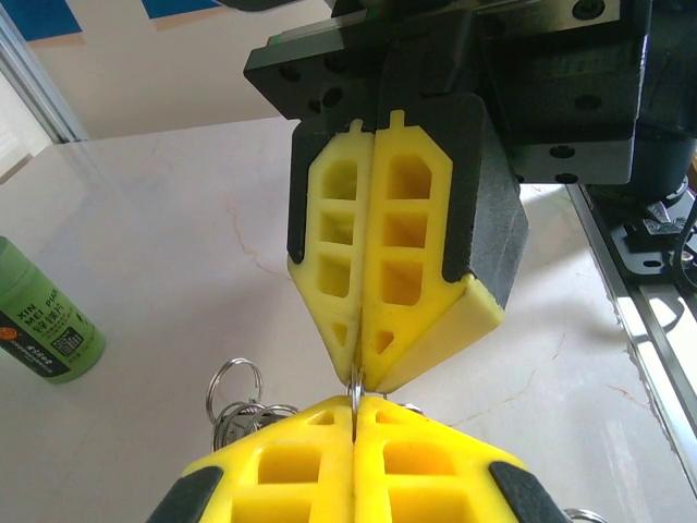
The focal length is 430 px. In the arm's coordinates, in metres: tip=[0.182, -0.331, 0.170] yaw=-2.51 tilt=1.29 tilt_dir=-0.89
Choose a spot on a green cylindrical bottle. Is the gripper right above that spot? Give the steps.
Green cylindrical bottle: at (45, 331)
Spot straight below the gripper: below the picture
Gap right in the picture ≈ -0.232 m
Gap up in the picture ≈ 0.135 m
Picture right, in the arm's axes = (cos(yaw), sin(yaw)) = (cos(-2.51), sin(-2.51)) = (-0.807, -0.590)
Picture up, in the arm's axes = (-sin(yaw), cos(yaw)) = (0.590, -0.807)
Move = gap right × picture right + gap up × picture up = -0.232 × (-0.807, -0.590) + 0.135 × (0.590, -0.807) = (0.267, 0.028) m
Goal = tip + move = (0.182, -0.331) + (0.267, 0.028) = (0.449, -0.303) m
Length of the move = √(0.267² + 0.028²) = 0.268 m
Lined up (within 0.02 m)? 0.268 ≥ 0.02, so no
